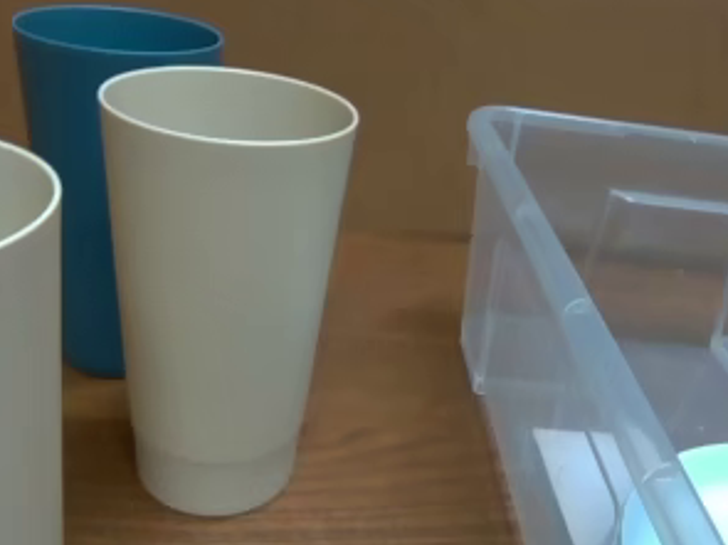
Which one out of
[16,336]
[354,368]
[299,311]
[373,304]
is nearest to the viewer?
[16,336]

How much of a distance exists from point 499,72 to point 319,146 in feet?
1.127

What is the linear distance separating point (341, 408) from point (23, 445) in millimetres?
227

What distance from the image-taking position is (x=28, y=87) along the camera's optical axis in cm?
34.8

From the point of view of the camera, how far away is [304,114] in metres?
0.318

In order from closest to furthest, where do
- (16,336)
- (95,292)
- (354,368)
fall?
(16,336) → (95,292) → (354,368)

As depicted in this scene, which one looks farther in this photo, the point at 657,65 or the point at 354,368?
the point at 657,65

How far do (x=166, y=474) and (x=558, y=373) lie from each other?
0.163 m

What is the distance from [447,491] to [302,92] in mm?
187

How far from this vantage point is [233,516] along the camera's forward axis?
0.335 m

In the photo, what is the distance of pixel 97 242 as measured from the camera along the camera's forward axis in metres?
0.368

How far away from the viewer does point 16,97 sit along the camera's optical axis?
1.921 feet

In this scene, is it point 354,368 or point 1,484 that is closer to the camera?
point 1,484

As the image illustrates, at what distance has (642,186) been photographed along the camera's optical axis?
0.467 metres

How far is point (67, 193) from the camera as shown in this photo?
0.356m

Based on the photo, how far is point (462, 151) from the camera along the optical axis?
0.597 metres

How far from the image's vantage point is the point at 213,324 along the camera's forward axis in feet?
0.926

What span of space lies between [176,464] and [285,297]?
0.091 m

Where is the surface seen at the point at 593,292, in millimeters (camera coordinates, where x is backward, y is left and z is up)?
(-494, -144, -12)

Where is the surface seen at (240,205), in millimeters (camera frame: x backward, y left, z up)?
(-258, 39, 21)

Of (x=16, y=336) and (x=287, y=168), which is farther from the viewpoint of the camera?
(x=287, y=168)

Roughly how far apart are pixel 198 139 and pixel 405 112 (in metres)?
0.355

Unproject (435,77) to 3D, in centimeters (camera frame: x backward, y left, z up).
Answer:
(-57.3, -5.1, 13.7)
